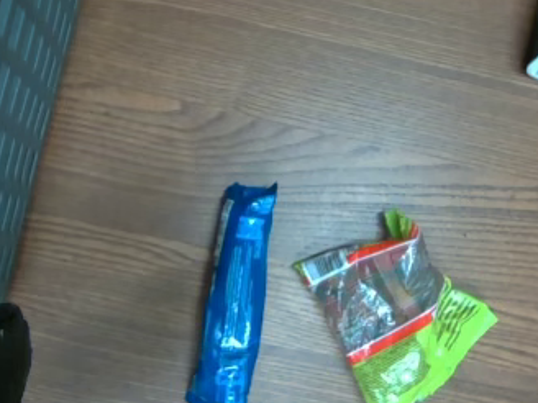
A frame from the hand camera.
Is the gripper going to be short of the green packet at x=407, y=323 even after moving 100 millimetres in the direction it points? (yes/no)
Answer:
yes
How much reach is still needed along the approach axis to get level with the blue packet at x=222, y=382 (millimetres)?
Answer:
219 millimetres forward.
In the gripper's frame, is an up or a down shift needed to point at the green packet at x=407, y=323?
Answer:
Move down.
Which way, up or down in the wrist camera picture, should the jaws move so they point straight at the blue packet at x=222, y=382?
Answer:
That's a move down.
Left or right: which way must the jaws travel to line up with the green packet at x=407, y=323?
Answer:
Confirmed: right.
